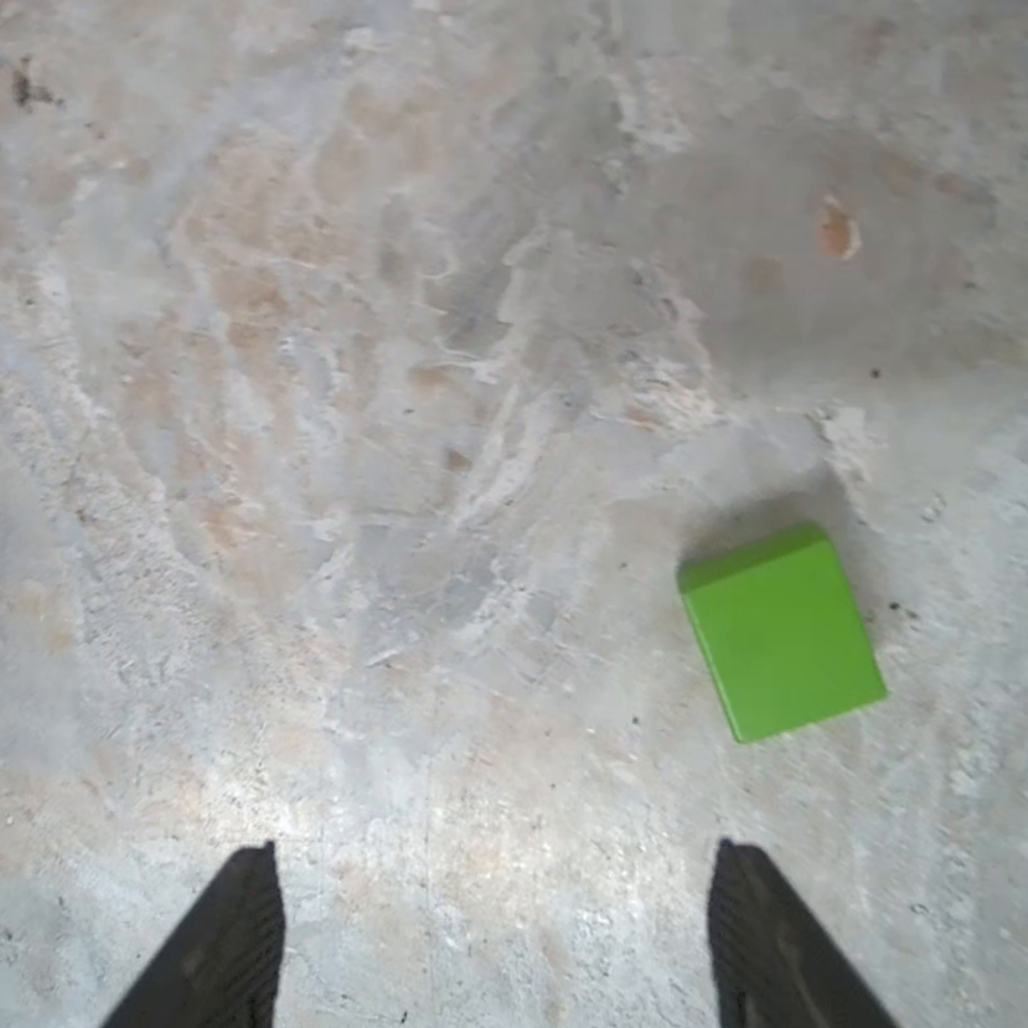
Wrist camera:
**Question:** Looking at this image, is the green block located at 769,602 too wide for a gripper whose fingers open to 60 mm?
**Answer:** no

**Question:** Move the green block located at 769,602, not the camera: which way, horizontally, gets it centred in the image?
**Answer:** left

